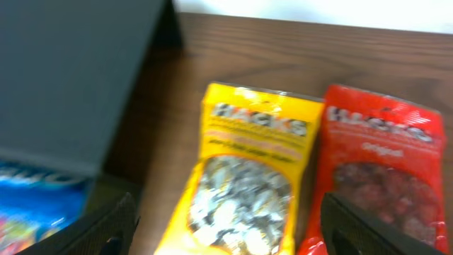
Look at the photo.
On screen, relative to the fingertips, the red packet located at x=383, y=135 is higher.
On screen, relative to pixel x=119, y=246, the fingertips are higher.
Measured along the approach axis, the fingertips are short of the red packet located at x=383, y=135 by 110 millimeters.
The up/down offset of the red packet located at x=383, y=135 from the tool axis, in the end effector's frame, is 20 millimeters down.
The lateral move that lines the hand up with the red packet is 140 millimeters right.
